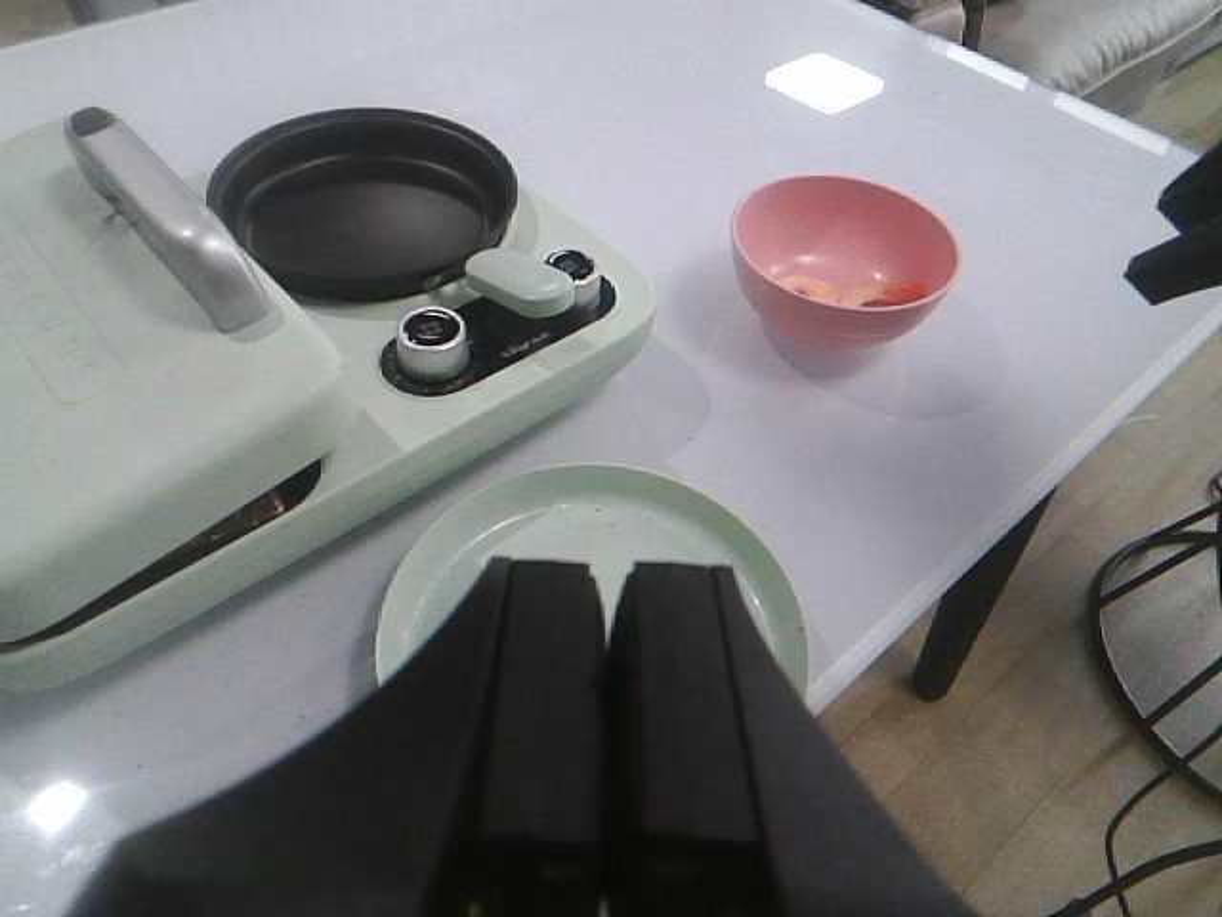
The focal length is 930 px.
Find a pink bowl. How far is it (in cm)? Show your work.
Location: (854, 234)
Opposite edges: (736, 261), (957, 261)
Span in pixels = 957 - 736 = 221 px
Real span ≈ 13.2 cm
Depth = focal length * real span / span in pixels = 930 * 13.2 / 221 = 55.5 cm
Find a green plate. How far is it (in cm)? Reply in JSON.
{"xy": [608, 516], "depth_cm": 46.5}
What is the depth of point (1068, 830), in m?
1.19
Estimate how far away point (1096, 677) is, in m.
1.34
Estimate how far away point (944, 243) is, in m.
0.56
